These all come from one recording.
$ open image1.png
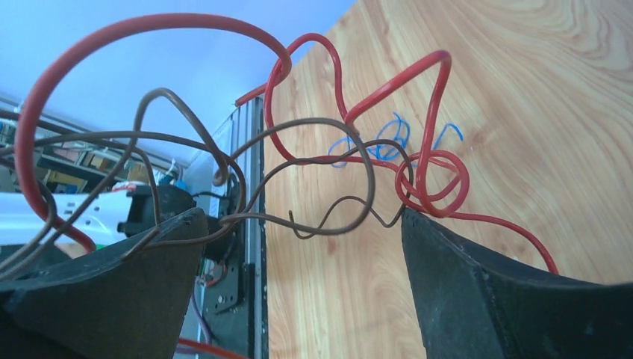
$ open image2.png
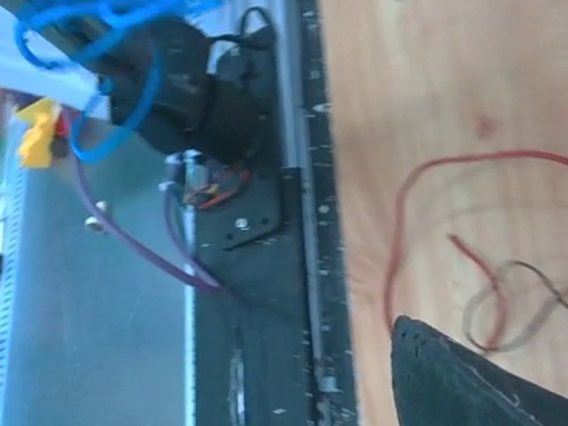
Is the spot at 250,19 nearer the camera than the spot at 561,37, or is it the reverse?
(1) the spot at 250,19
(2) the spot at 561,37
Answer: 2
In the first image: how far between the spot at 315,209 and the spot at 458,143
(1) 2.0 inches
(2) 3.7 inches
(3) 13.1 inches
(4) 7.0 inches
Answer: 4
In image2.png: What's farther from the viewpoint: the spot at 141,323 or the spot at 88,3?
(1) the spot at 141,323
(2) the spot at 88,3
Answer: 1
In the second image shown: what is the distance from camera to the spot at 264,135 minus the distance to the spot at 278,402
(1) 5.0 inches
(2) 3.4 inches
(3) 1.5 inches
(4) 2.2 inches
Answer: 2
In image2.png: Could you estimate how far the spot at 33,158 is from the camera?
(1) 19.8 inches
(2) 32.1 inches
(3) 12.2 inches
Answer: 2
